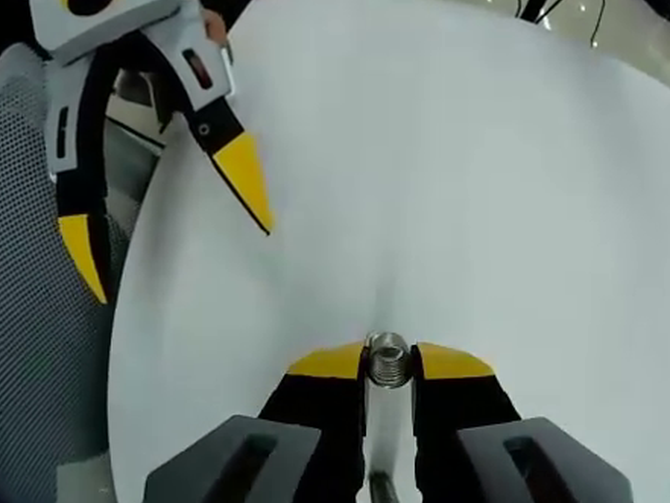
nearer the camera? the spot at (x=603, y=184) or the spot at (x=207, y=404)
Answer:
spot at (x=207, y=404)
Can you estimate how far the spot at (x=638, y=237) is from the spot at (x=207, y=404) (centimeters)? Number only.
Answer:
39.5
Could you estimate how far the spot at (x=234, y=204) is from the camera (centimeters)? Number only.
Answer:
23.1
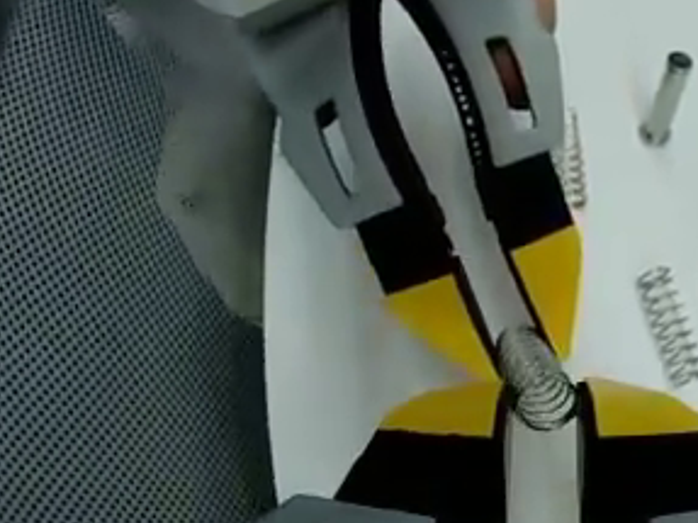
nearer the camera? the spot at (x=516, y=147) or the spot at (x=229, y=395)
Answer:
spot at (x=516, y=147)
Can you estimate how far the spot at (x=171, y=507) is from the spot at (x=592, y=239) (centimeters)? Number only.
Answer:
23.7
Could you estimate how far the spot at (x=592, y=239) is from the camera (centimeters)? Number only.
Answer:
21.6
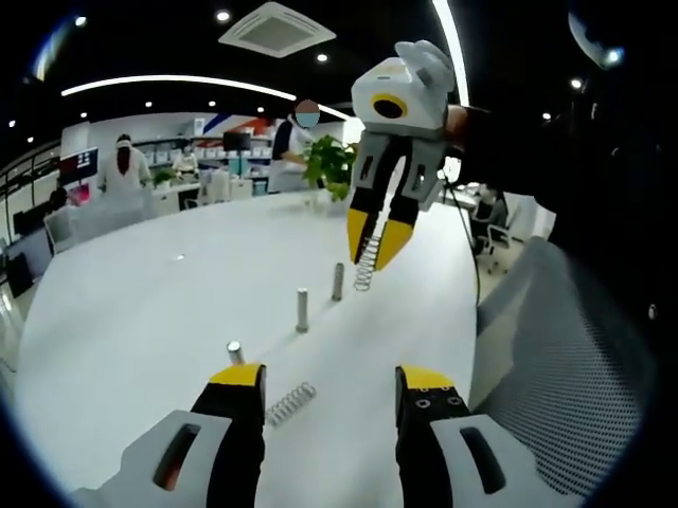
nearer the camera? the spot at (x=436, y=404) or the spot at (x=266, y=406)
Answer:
spot at (x=436, y=404)
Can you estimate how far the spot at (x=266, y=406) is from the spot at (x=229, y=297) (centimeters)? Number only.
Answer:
19.9
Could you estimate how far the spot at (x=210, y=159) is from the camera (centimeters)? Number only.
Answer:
361.2
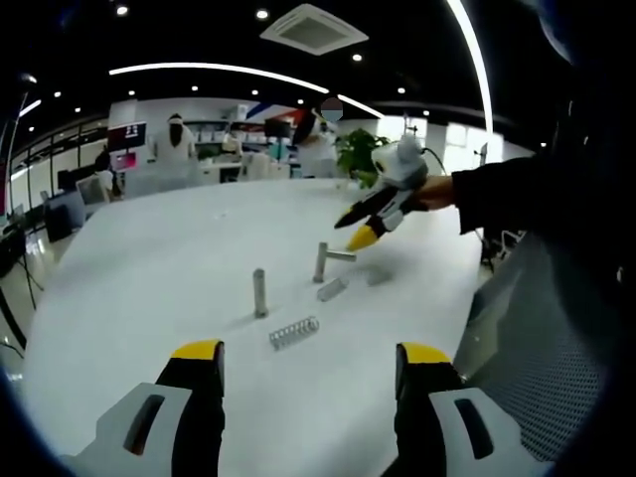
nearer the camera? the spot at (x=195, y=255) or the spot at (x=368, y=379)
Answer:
spot at (x=368, y=379)
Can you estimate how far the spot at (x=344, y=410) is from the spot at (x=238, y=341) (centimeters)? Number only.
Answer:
12.2
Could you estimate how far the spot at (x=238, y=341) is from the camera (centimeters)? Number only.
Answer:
18.6
